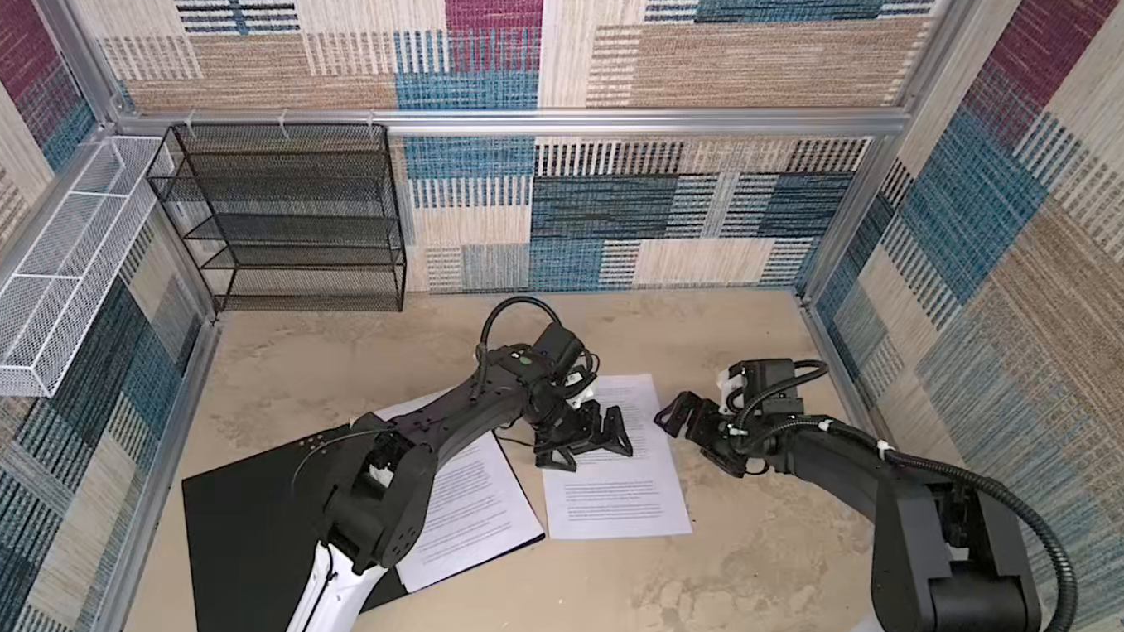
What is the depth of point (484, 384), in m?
0.705
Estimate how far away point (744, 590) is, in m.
0.873
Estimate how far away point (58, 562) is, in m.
0.855
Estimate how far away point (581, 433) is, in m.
0.852
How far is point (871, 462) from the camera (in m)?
0.567
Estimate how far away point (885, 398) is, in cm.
105.8
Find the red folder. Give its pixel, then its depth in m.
(247, 513), 0.731 m
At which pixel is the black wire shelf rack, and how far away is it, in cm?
(274, 217), 112.3 cm
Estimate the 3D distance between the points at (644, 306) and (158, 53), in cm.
89.9
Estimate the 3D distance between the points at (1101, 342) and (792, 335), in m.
0.504
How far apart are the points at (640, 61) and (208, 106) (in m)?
0.649
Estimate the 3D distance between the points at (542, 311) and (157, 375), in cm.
67.9
